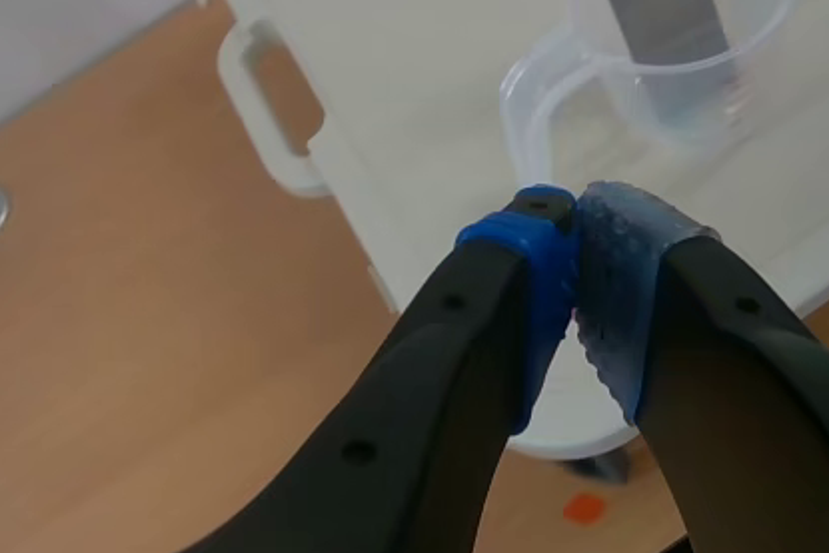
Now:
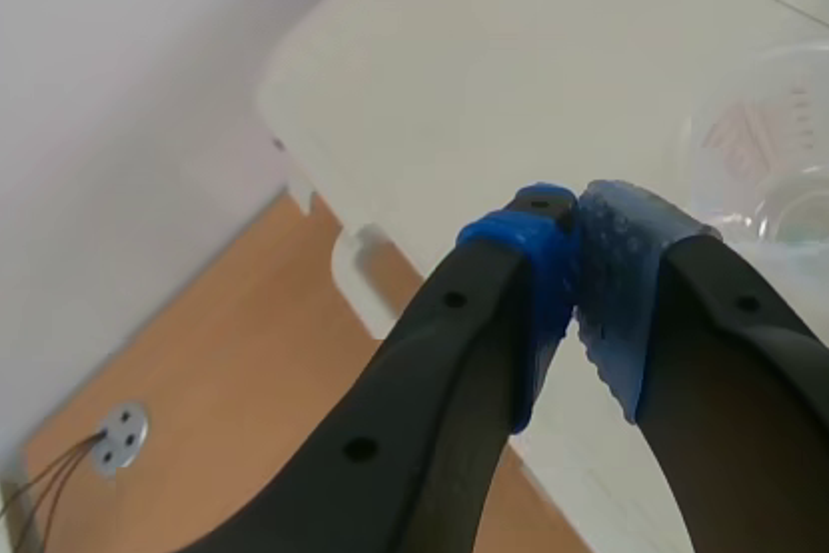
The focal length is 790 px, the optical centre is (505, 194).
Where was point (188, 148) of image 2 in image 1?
out of view
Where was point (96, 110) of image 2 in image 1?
out of view
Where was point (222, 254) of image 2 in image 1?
[113, 54]
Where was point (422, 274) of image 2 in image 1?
[307, 73]
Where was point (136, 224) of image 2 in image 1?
[23, 1]
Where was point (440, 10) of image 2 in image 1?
out of view
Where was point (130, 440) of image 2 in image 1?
out of view
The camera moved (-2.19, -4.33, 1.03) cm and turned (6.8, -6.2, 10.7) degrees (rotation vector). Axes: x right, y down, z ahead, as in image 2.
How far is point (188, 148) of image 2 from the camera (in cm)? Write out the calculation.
In image 1: out of view, so can't triangulate
Depth by eye ≈ 78.8 cm
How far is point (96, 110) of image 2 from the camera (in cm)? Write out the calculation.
In image 1: out of view, so can't triangulate
Depth by eye ≈ 71.2 cm
